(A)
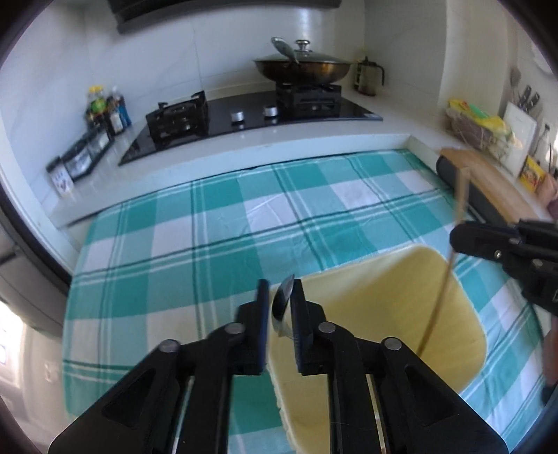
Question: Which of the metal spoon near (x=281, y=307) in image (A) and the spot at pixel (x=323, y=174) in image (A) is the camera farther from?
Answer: The spot at pixel (x=323, y=174) in image (A)

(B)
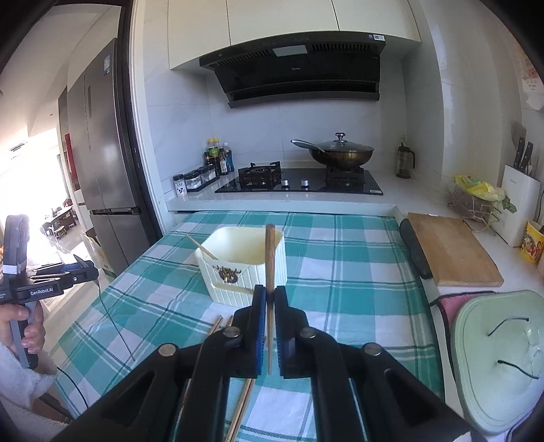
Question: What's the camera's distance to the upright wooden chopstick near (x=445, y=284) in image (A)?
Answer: 13.7 cm

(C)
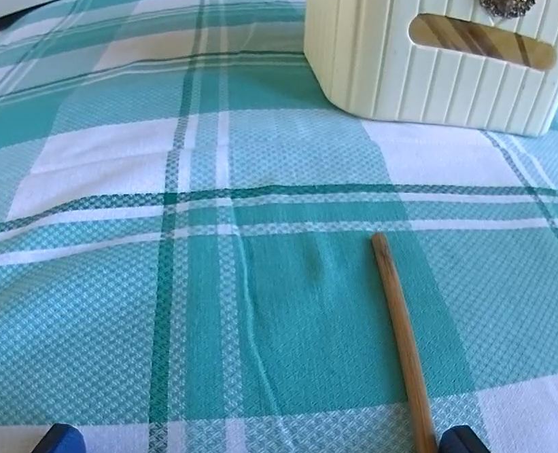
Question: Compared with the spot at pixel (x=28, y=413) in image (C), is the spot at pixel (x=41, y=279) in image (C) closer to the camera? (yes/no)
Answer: No

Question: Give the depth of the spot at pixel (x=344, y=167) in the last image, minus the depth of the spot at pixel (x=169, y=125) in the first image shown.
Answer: -32.8 cm

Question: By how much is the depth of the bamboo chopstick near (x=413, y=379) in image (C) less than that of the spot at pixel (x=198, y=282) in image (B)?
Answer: 39.3 cm

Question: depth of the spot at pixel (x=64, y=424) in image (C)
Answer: 9.4 cm

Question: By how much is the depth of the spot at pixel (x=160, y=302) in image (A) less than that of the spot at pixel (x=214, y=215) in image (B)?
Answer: 60.2 cm

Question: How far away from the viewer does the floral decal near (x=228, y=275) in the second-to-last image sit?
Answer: 37.5 cm

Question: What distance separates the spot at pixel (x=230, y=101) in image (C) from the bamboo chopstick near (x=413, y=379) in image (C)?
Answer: 18.3 cm

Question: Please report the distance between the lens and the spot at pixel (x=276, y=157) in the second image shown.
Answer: 128.4 cm

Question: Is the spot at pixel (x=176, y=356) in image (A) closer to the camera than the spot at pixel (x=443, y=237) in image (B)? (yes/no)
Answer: Yes

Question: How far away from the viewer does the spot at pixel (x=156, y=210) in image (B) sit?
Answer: 92.6 cm

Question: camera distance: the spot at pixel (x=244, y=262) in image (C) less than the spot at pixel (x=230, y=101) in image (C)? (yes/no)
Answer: Yes

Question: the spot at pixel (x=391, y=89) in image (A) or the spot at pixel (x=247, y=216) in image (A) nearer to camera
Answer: The spot at pixel (x=247, y=216) in image (A)

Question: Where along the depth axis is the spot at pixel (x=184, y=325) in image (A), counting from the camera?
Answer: 23.9 cm

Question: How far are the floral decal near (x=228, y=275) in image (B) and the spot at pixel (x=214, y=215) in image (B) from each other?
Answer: 53.4 cm

